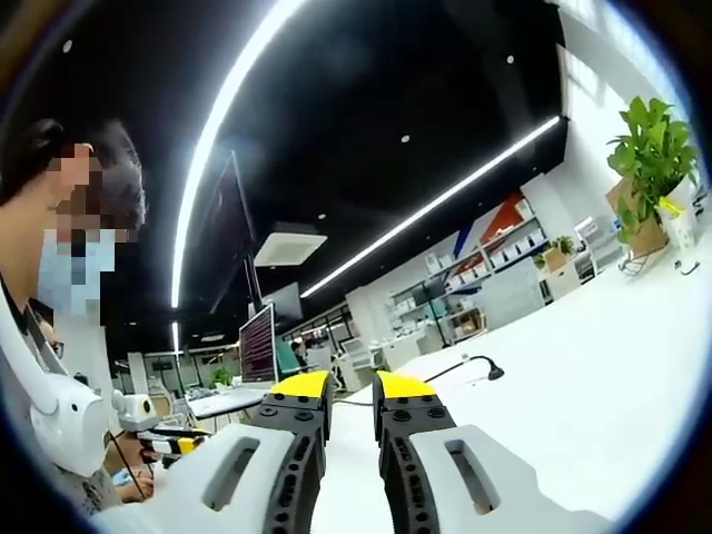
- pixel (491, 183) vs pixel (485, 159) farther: Pixel (491, 183)
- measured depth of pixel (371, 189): 297 centimeters
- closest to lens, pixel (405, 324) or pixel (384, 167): Pixel (384, 167)
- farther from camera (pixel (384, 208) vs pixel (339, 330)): Pixel (339, 330)
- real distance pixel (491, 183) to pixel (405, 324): 357 centimeters
